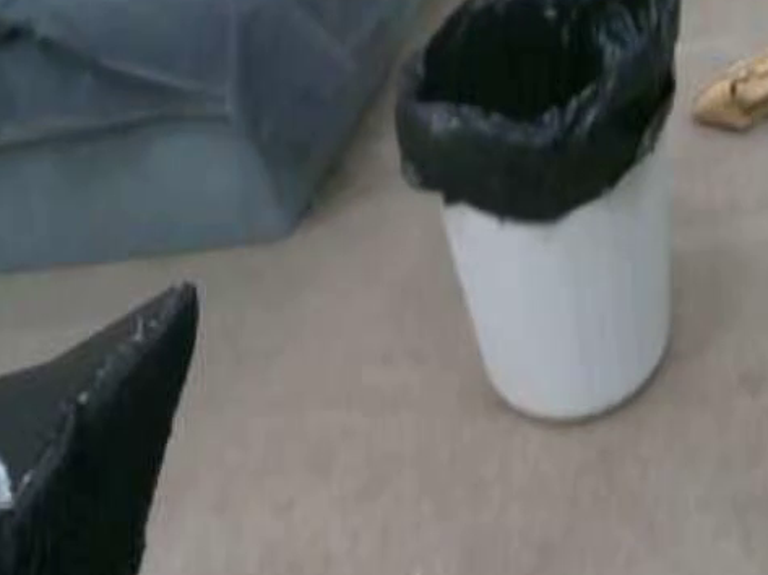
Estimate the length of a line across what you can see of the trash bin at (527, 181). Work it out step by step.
Actual span ≈ 22.5 cm
Edge pixels: (409, 177), (670, 186)
Span in pixels = √((670 - 409)² + (186 - 177)²) = 261 px
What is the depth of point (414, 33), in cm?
154.5
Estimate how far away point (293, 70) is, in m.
1.02
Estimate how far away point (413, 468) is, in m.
0.78
